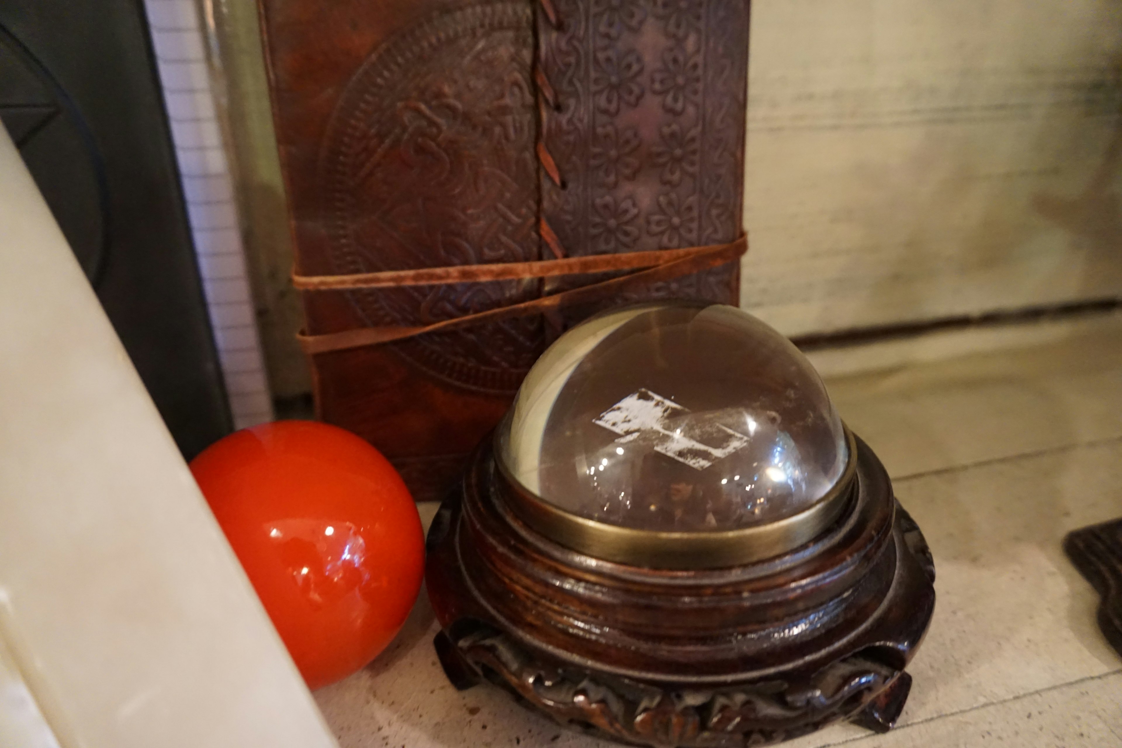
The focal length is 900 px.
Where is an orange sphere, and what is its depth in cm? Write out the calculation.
Location: (319, 537)
Endpoints: (260, 425), (379, 652)
Size in pixels = √((379 − 260)² + (652 − 425)²) = 256 px
Real size ≈ 6.2 cm
Distance = focal length × real size ÷ size in pixels = 900 × 6.2 ÷ 256 = 21.8 cm
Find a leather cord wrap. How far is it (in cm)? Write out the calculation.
Location: (512, 271)
Endpoints: (296, 335), (744, 251)
Size in pixels = √((744 − 296)² + (335 − 251)²) = 456 px
Real size ≈ 14.1 cm
Distance = focal length × real size ÷ size in pixels = 900 × 14.1 ÷ 456 = 27.8 cm
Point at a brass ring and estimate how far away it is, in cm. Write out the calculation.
Location: (683, 542)
Endpoints: (529, 525), (841, 512)
Size in pixels = √((841 − 529)² + (525 − 512)²) = 312 px
Real size ≈ 6.9 cm
Distance = focal length × real size ÷ size in pixels = 900 × 6.9 ÷ 312 = 19.9 cm
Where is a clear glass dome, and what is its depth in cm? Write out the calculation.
Location: (673, 421)
Endpoints: (508, 417), (841, 427)
Size in pixels = √((841 − 508)² + (427 − 417)²) = 333 px
Real size ≈ 8.0 cm
Distance = focal length × real size ÷ size in pixels = 900 × 8.0 ÷ 333 = 21.6 cm
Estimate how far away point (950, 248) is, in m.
0.395
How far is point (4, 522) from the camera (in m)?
0.160
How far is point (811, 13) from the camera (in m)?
0.330
